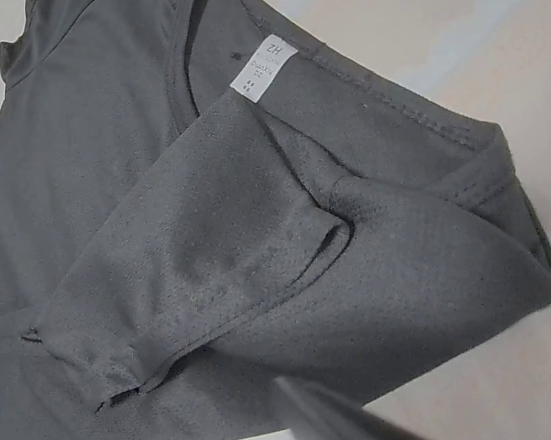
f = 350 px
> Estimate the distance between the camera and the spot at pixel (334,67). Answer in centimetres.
Somewhere near 14.7 centimetres.
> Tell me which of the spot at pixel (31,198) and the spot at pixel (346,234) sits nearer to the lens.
I'd say the spot at pixel (346,234).
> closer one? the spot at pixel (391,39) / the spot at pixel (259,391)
The closer one is the spot at pixel (259,391).
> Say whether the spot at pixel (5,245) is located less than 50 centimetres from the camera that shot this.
Yep.
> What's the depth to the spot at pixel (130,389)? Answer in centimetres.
The camera is 13.2 centimetres from the spot at pixel (130,389).
